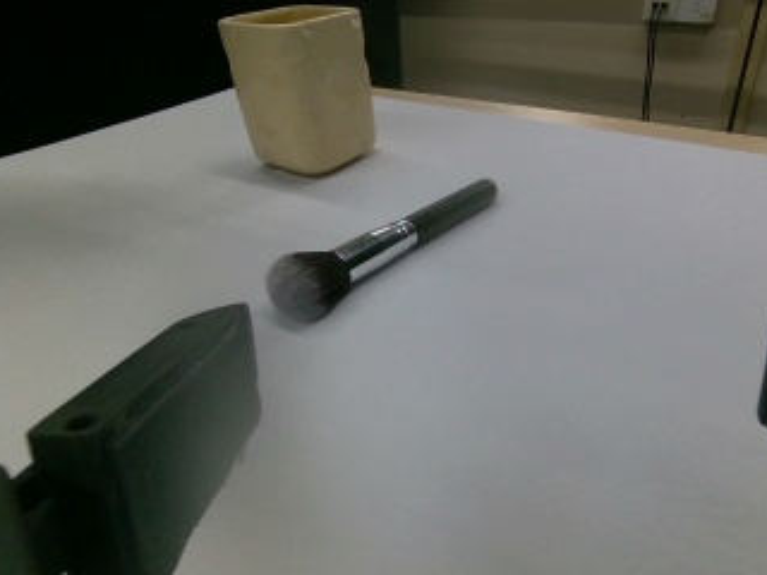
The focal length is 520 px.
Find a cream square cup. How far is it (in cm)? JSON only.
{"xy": [296, 44], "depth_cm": 34.3}
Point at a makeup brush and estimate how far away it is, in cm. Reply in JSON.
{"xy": [312, 276], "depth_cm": 24.8}
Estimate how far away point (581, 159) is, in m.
0.400
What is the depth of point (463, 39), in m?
1.584
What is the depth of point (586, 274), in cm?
27.4
